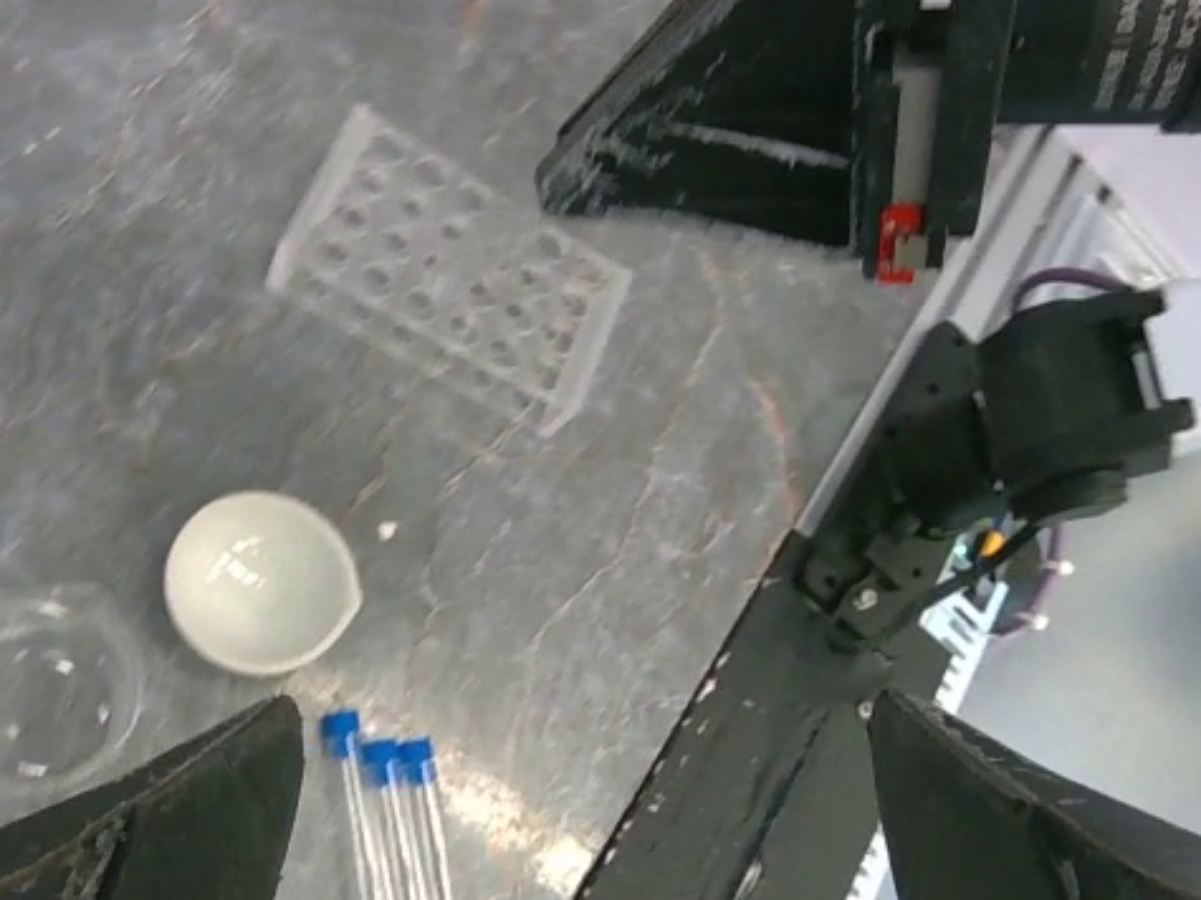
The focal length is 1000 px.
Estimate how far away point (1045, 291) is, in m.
0.61
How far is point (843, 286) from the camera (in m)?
0.54
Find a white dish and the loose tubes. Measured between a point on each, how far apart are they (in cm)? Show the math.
White dish: at (259, 582), depth ≈ 35.8 cm
Loose tubes: at (393, 830), depth ≈ 37.4 cm
Difference in the image plane ≈ 10.4 cm
Depth difference = 37.4 - 35.8 = 1.6 cm
Straight-line distance = √(difference in the image plane² + depth difference²) = √(10.4² + 1.6²) = 10.5 cm
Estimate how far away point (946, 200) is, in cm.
19.2
